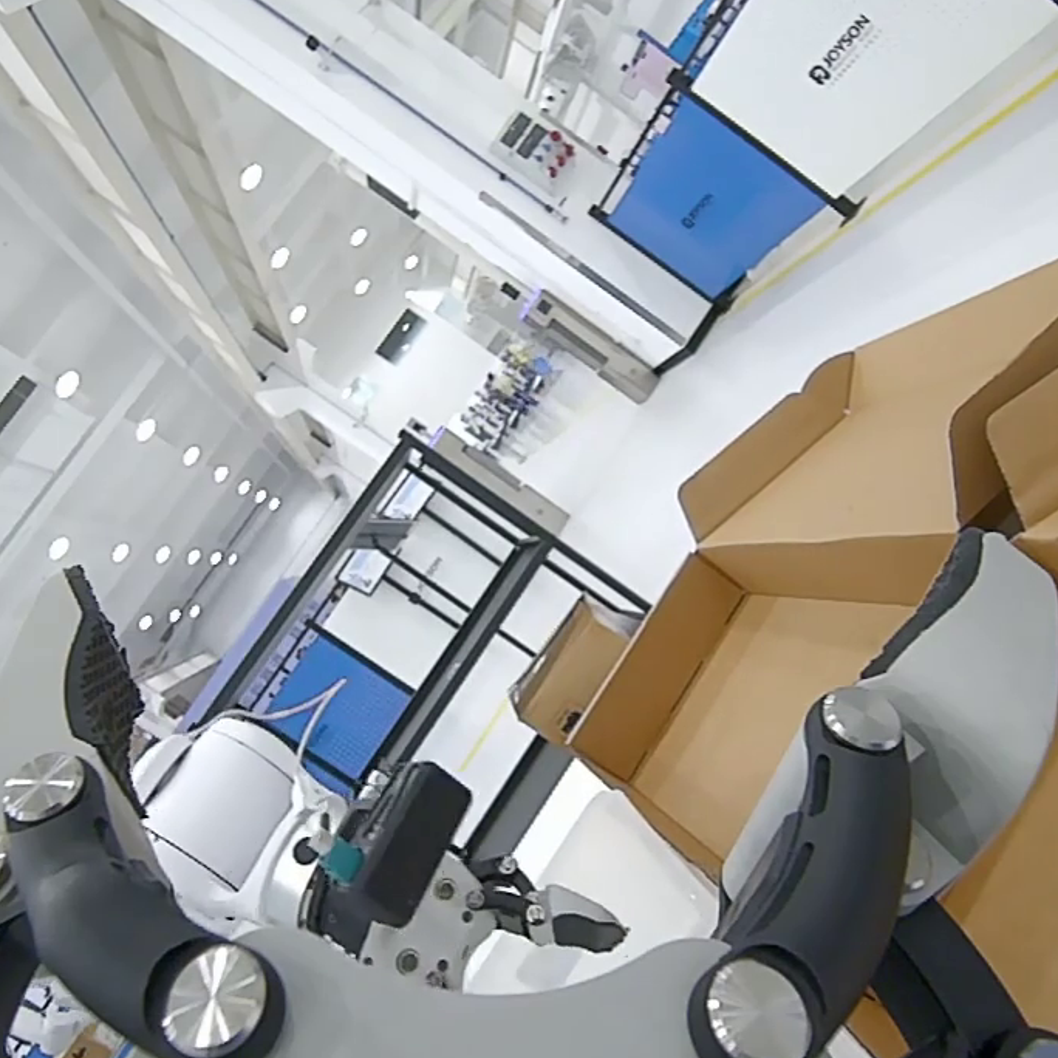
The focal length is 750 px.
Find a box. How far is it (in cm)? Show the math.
Location: (549, 696)
Edges: (531, 725), (606, 610)
Size in pixels = √((606 - 531)² + (725 - 610)²) = 137 px
Real size ≈ 29.1 cm
Distance from the camera = focal length · real size / size in pixels = 750 · 29.1 / 137 = 159.3 cm
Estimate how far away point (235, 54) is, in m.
2.935
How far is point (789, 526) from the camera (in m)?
0.557
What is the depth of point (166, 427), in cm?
524.7
